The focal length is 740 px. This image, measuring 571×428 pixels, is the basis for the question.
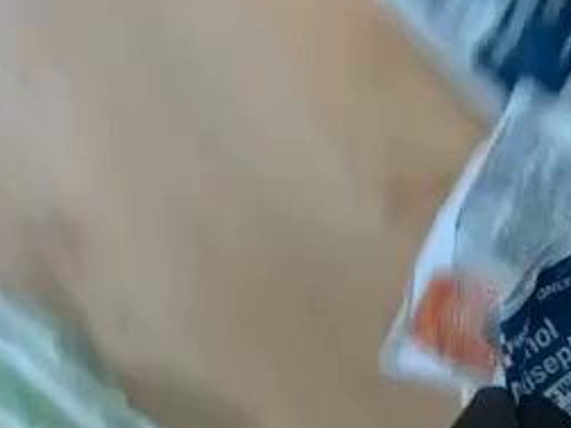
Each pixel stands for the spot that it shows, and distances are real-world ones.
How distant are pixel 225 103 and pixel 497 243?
0.06 m

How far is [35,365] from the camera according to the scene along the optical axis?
15.1 centimetres

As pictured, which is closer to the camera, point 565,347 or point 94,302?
point 565,347

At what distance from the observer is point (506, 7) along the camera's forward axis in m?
0.14

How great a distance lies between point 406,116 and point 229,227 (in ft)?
0.13

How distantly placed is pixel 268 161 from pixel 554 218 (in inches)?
2.22

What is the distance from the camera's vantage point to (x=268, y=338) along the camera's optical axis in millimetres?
147

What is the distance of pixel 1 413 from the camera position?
0.497 feet

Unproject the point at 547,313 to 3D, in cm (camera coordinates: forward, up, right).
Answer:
(13.2, -1.8, 4.9)

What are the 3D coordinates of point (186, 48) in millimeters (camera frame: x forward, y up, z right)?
(153, 31, -18)

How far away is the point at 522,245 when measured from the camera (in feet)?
0.44

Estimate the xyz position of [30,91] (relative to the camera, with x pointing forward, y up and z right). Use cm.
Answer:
(15.6, 2.2, -4.6)

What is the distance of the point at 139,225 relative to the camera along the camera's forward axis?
0.15 m

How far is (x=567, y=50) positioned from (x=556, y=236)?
0.04m

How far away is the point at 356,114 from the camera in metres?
0.15

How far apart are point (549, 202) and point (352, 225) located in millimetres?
39

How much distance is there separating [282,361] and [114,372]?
0.03 m

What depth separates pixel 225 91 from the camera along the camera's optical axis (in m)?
0.15

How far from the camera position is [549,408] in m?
0.09

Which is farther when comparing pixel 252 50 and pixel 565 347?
pixel 252 50
